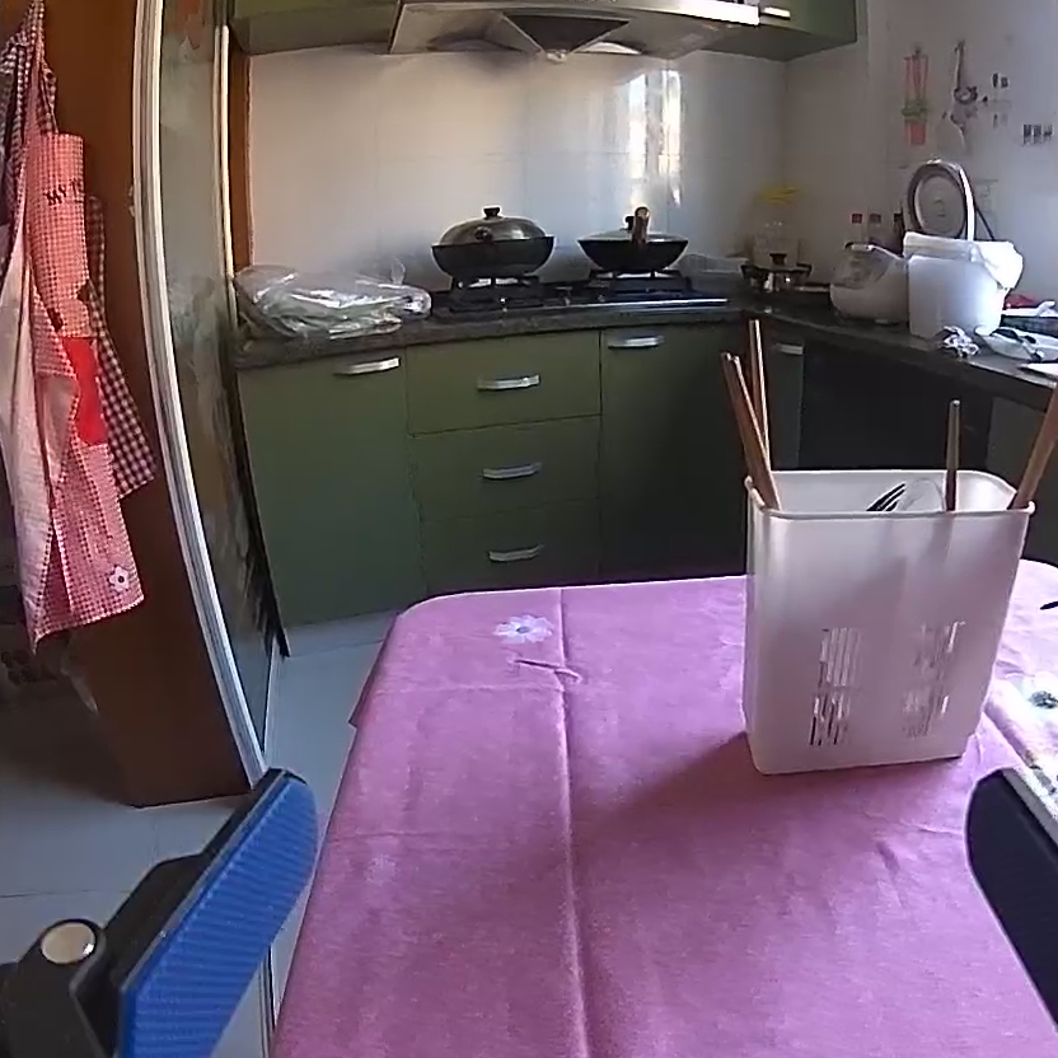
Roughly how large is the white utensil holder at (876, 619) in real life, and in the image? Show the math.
Physical span ≈ 16.4 cm
Edge pixels: (881, 763), (890, 471)
Span in the image = sqrt((890 - 881)^2 + (763 - 471)^2) = 292 px
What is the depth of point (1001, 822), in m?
0.092
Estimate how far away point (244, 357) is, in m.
1.573
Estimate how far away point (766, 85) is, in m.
2.282
